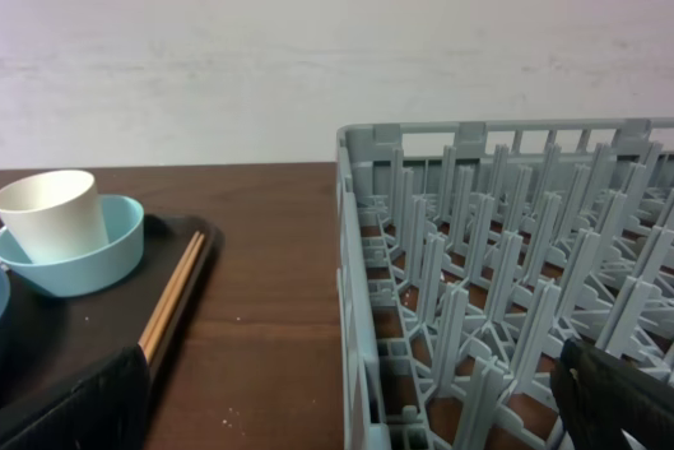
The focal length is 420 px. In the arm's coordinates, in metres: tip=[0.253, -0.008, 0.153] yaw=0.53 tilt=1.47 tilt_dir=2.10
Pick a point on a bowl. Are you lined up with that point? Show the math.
Bowl: pixel (77, 275)
Going straight down, the gripper lands: below the picture
Error right in the picture ≈ -0.229 m
Error up in the picture ≈ 0.211 m
Picture right, in the arm's axes = (cos(yaw), sin(yaw)) = (cos(0.53), sin(0.53)) = (0.863, 0.506)
Picture up, in the arm's axes = (-sin(yaw), cos(yaw)) = (-0.506, 0.863)
Move = error right · picture right + error up · picture up = -0.229 · (0.863, 0.506) + 0.211 · (-0.506, 0.863) = (-0.304, 0.066) m
Target = tip + move = (0.253, -0.008) + (-0.304, 0.066) = (-0.051, 0.058) m
Length of the move = √((-0.304)² + 0.066²) = 0.311 m
Lined up (within 0.02 m)? 0.311 ≥ 0.02, so no
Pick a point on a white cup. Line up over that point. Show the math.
White cup: pixel (46, 193)
Going straight down, the gripper lands: below the picture
Error right in the picture ≈ -0.266 m
Error up in the picture ≈ 0.260 m
Picture right, in the arm's axes = (cos(yaw), sin(yaw)) = (cos(0.53), sin(0.53)) = (0.863, 0.506)
Picture up, in the arm's axes = (-sin(yaw), cos(yaw)) = (-0.506, 0.863)
Move = error right · picture right + error up · picture up = -0.266 · (0.863, 0.506) + 0.260 · (-0.506, 0.863) = (-0.361, 0.090) m
Target = tip + move = (0.253, -0.008) + (-0.361, 0.090) = (-0.108, 0.082) m
Length of the move = √((-0.361)² + 0.090²) = 0.372 m
Lined up already (within 0.02 m)? 0.372 ≥ 0.02, so no
